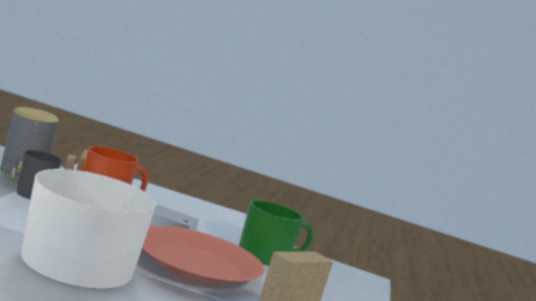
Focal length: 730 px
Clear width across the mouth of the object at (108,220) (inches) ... 6 in
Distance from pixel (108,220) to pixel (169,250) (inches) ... 9 in
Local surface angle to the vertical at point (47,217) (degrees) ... 3°
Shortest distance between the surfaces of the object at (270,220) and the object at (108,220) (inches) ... 9 in
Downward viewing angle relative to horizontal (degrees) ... 9°
